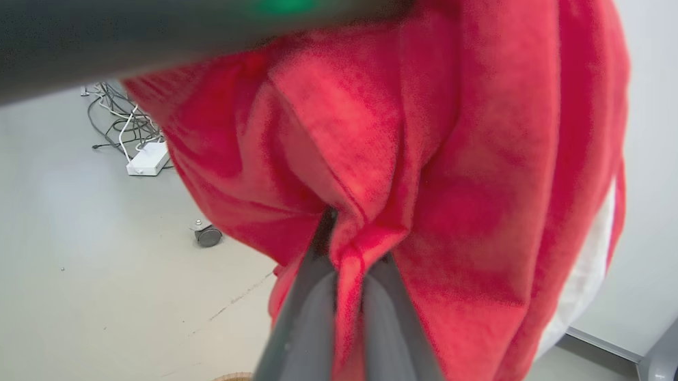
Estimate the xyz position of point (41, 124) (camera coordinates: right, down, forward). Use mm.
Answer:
(-1272, -282, 1430)

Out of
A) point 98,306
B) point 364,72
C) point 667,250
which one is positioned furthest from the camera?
point 98,306

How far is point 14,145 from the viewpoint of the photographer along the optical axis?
1253 mm

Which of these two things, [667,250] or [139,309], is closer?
[667,250]

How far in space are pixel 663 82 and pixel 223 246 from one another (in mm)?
901

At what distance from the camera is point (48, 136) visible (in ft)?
4.374

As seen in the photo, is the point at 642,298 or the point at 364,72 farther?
the point at 642,298

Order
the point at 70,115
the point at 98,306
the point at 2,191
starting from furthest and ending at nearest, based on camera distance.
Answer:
1. the point at 70,115
2. the point at 2,191
3. the point at 98,306

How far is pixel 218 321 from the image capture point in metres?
0.667

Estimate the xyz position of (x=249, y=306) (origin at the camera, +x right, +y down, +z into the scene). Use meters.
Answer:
(-0.187, 0.244, 0.701)

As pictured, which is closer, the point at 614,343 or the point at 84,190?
the point at 614,343

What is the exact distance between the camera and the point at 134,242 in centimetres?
84.5

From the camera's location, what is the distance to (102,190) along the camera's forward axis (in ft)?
3.386

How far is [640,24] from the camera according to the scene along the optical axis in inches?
16.14

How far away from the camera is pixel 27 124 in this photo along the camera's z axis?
141.9 centimetres

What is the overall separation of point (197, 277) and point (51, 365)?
0.931ft

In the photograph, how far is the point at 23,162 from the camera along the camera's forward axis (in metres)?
1.148

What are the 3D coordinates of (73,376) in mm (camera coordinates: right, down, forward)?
(-446, 313, 552)

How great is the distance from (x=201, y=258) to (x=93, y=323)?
0.242m

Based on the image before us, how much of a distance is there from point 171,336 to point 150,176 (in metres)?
0.673

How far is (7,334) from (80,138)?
0.953 m

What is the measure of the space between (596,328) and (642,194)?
0.921ft

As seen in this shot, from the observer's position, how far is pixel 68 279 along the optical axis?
732mm
